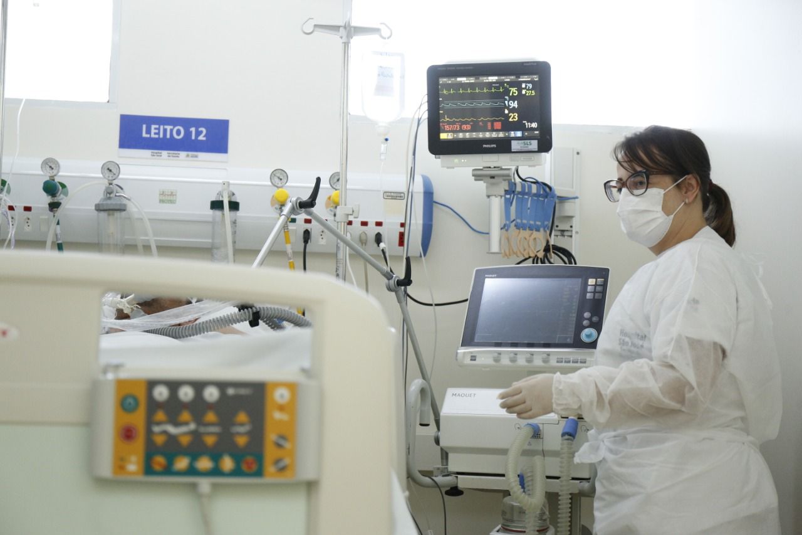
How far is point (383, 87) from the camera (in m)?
2.785
